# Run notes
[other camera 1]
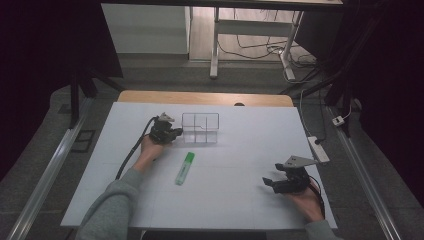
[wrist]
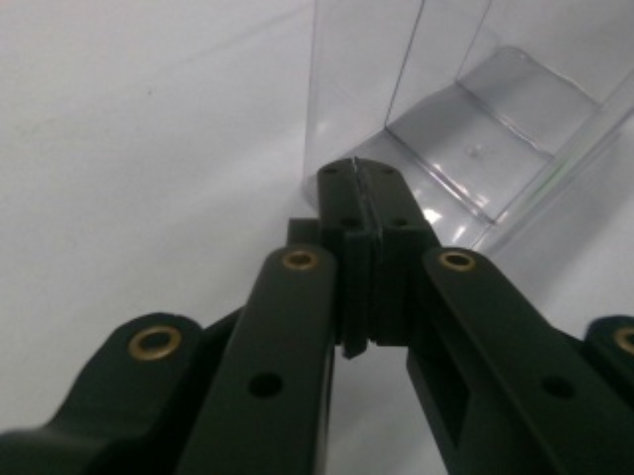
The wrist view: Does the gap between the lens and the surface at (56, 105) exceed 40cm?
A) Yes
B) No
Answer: B
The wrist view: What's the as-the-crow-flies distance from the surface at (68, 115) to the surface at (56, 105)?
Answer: 0.7cm
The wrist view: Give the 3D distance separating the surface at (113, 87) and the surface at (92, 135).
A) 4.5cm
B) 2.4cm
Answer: B
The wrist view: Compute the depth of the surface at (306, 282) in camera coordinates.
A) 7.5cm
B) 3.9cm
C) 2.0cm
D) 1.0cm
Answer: A
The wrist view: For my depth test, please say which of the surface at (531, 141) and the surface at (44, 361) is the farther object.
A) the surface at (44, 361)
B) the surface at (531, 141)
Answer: B
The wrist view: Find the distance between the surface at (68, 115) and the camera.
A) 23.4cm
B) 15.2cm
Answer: B
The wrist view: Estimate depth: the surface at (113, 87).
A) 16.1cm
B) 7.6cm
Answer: A
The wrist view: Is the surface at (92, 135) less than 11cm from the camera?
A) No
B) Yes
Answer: A
